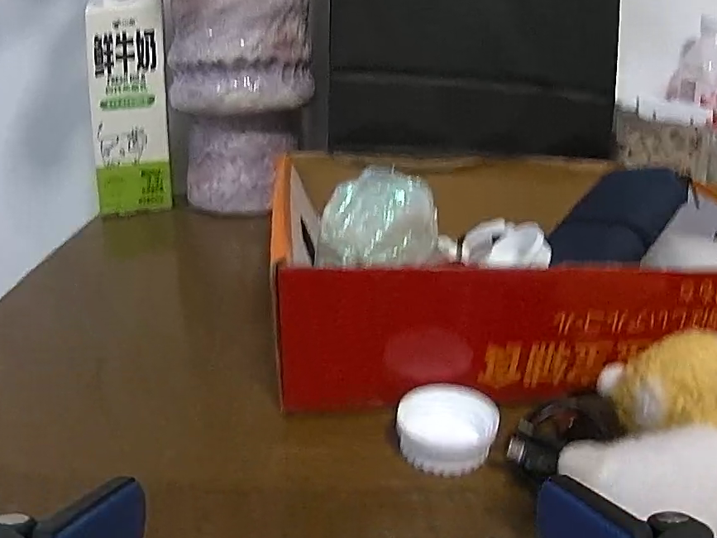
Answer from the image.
Input: Using only one horizontal arrow key, which one, right or left, walks a crosshair from the small white cap located at x=446, y=423 onto the purple vase?
1) right 2) left
Output: 2
Input: A curtain drawn sideways across the camera's view hides the purple vase sooner than the small white cap located at x=446, y=423. Was it drawn from the left or right?
1) left 2) right
Output: 1
Input: If the photo were a map with north at the top, would the small white cap located at x=446, y=423 be south of the purple vase?
1) yes 2) no
Output: 1
Input: If claim one is that the purple vase is narrower than the small white cap located at x=446, y=423 and claim two is that the purple vase is wider than the small white cap located at x=446, y=423, which is accurate, claim two or claim one?
1) claim one 2) claim two
Output: 2
Input: Viewed upside down, would the small white cap located at x=446, y=423 look higher in the photo than the purple vase?
1) no 2) yes
Output: 2
Input: Which would need the larger protective sleeve, the purple vase or the small white cap located at x=446, y=423?
1) the purple vase 2) the small white cap
Output: 1
